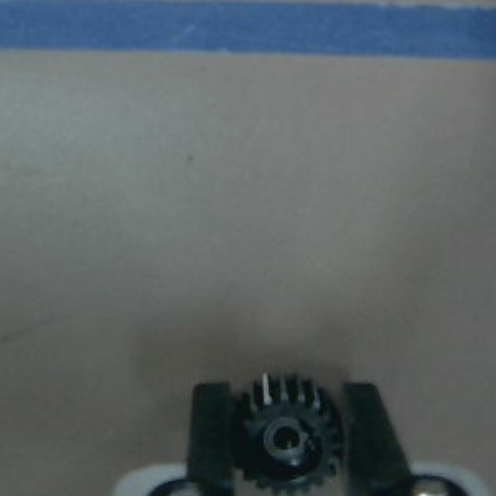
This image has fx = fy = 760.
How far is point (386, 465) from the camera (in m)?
0.124
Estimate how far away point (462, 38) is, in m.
0.145
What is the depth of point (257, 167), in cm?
14.9
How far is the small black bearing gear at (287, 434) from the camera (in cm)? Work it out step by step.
Real size ≈ 2.2 cm
Edge pixels: (287, 376), (287, 491)
Apparent size = 491 - 376 = 115 px
Depth = focal length × real size / apparent size = 760 × 2.2 / 115 = 14.5 cm
